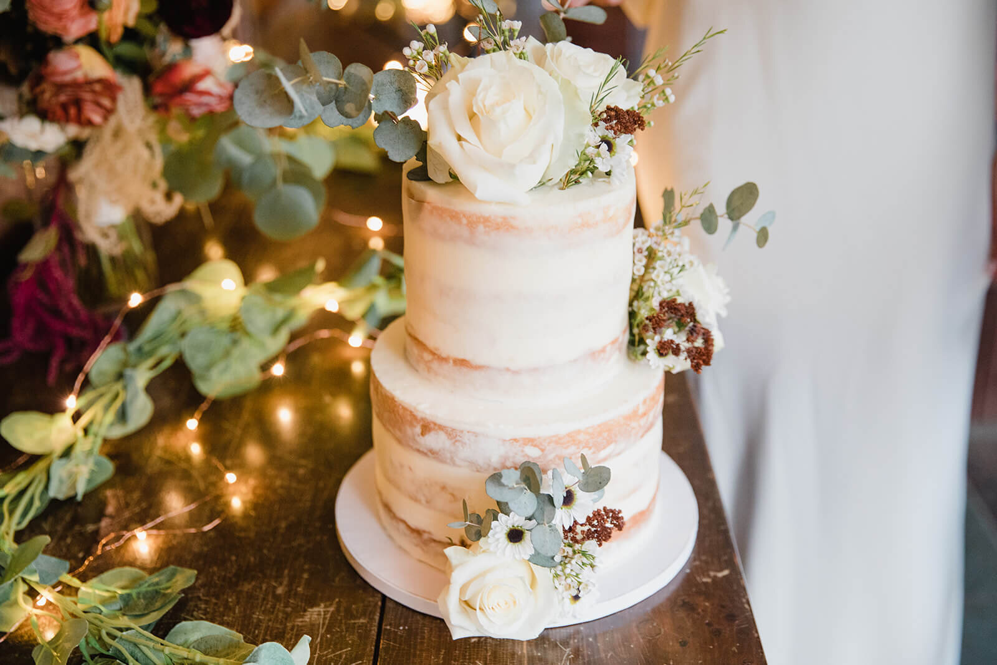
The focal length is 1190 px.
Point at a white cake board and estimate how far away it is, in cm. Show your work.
Location: (429, 581)
Edges: (339, 543), (692, 548)
Size in pixels = √((692 - 339)² + (548 - 543)²) = 353 px
Real size ≈ 25.5 cm
Distance = focal length · real size / size in pixels = 1190 · 25.5 / 353 = 86.0 cm
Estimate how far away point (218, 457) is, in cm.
99.4
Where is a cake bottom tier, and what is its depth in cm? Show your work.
Location: (498, 438)
Edges: (375, 450), (660, 440)
Size in pixels = √((660 - 375)² + (450 - 440)²) = 285 px
Real size ≈ 19.4 cm
Distance = focal length · real size / size in pixels = 1190 · 19.4 / 285 = 81.0 cm
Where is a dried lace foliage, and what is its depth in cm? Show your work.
Location: (123, 169)
Edges: (109, 251), (137, 78)
Size in pixels = √((137 - 109)² + (251 - 78)²) = 175 px
Real size ≈ 16.2 cm
Distance = focal length · real size / size in pixels = 1190 · 16.2 / 175 = 110.2 cm
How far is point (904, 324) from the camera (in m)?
1.01
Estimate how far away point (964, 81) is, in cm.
95.2
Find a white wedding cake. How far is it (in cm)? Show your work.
Location: (511, 355)
Edges: (443, 568), (556, 191)
Size in pixels = √((556 - 443)² + (568 - 191)²) = 394 px
Real size ≈ 26.1 cm
Distance = focal length · real size / size in pixels = 1190 · 26.1 / 394 = 78.8 cm
